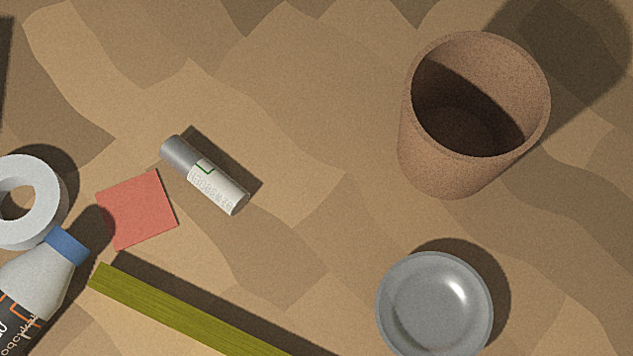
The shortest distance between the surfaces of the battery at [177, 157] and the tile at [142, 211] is 0.010 meters.
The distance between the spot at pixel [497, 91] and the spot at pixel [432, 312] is 0.158 meters.
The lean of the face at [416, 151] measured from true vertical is 4°.
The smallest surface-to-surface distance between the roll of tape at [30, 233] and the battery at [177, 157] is 0.070 meters.
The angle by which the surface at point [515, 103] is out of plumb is 4°.
